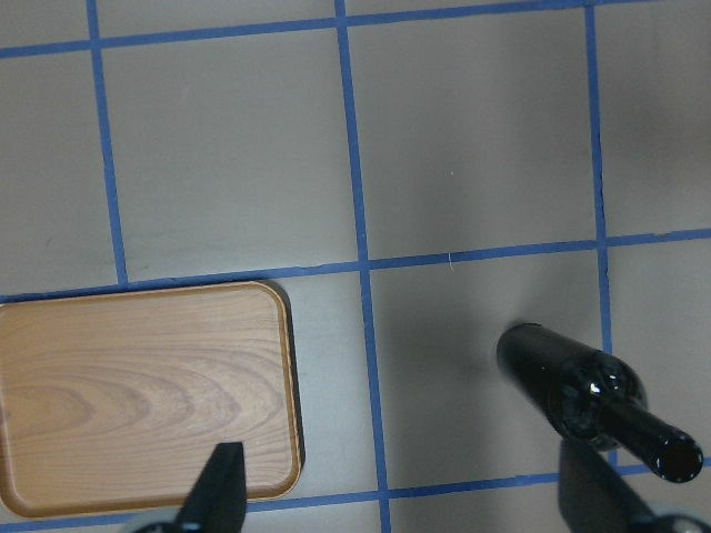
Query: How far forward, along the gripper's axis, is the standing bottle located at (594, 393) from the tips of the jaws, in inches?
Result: approximately 7.5 inches
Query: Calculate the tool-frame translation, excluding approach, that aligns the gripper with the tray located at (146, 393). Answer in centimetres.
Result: 22.8 centimetres left; 10.8 centimetres down
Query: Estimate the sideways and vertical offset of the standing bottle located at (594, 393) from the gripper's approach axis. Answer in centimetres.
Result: 15.0 centimetres right; 4.9 centimetres down
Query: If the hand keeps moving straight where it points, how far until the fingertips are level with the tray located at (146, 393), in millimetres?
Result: approximately 352 millimetres
